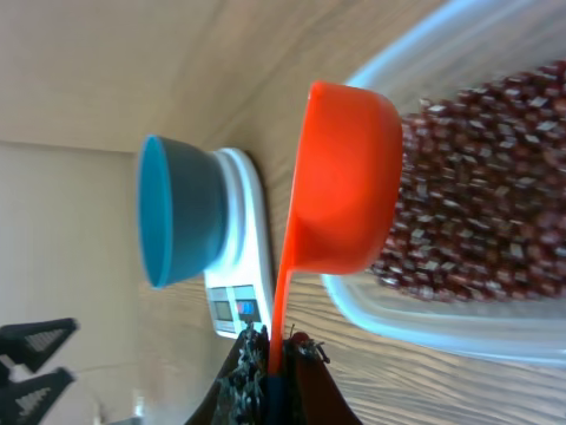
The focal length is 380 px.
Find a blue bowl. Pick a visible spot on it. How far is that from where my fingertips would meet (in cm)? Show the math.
Where the fingertips would meet: at (285, 351), depth ≈ 9.5 cm
Blue bowl: at (179, 181), depth ≈ 35.4 cm
Ahead = object depth − fingertip depth = 35.4 − 9.5 = 25.9 cm
Right of the fingertips ≈ -9.8 cm
Down from the fingertips ≈ -6.2 cm
Total distance = √(ahead² + right² + down²) = √(25.9² + (-9.8)² + (-6.2)²) = 28.4 cm
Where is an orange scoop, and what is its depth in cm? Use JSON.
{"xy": [344, 189], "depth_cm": 10.1}
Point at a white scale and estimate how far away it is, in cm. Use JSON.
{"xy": [237, 275], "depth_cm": 41.7}
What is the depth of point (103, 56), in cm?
62.9
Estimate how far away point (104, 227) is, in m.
1.071
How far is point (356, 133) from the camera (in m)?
0.104
